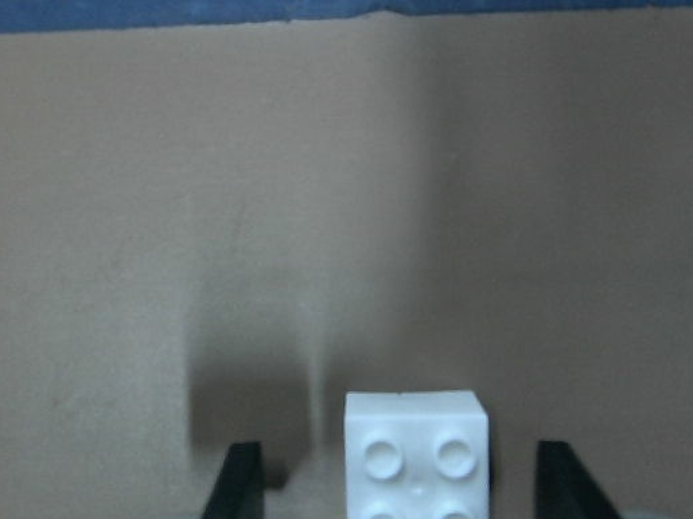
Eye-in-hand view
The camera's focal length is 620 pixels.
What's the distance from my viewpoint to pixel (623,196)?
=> 161 mm
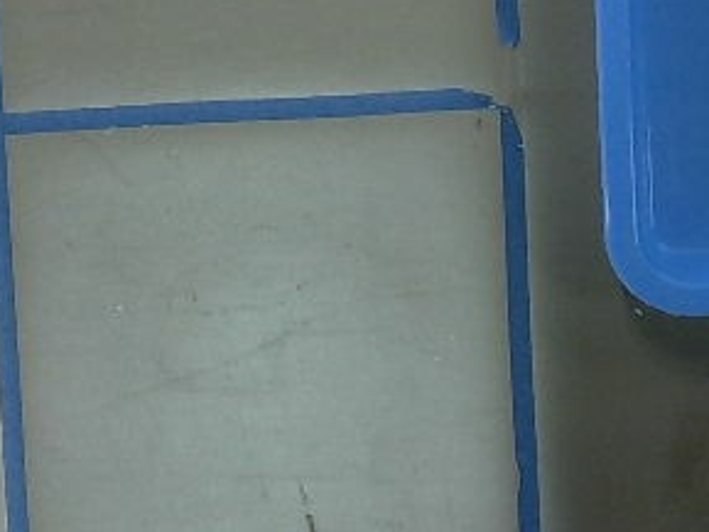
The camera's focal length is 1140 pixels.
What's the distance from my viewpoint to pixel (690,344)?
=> 522 mm
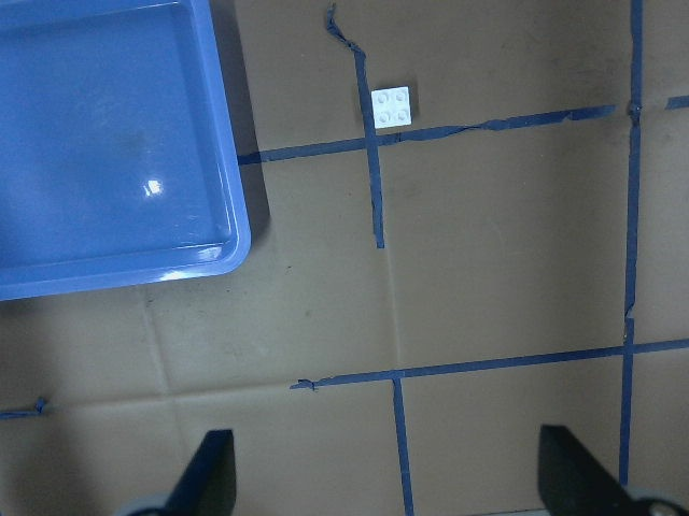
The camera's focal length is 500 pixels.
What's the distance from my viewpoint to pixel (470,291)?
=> 501 mm
